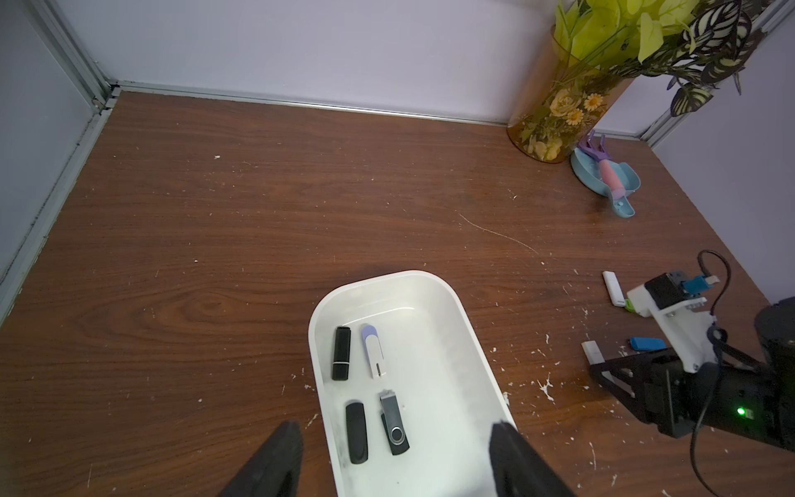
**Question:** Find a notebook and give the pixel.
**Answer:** This photo doesn't show any notebook.

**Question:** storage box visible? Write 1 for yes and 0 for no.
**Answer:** 1

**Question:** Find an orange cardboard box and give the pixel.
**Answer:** This photo doesn't show any orange cardboard box.

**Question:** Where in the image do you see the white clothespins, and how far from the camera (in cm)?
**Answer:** I can't see the white clothespins here.

